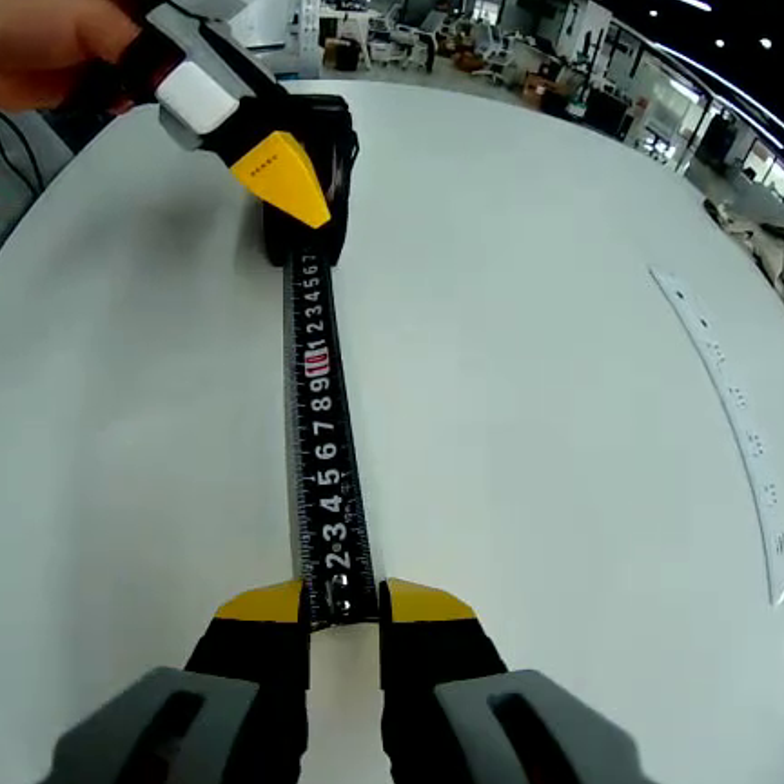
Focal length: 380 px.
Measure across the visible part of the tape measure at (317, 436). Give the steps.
True size ~ 2.2 cm
Edge pixels: (291, 441), (350, 432)
Apparent size = sqrt((350 - 291)**2 + (441 - 432)**2) = 60 px
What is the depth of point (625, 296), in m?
0.224
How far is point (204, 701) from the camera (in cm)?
4.9
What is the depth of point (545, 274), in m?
0.221
